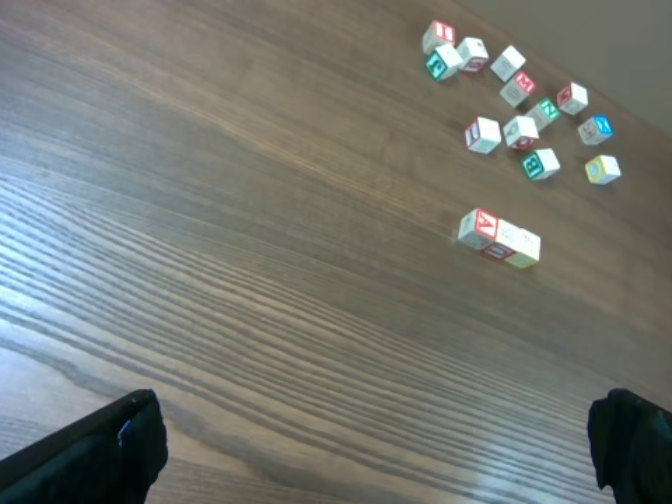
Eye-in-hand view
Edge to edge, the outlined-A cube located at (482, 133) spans 0.042m.
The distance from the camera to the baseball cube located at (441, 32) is 0.573m.
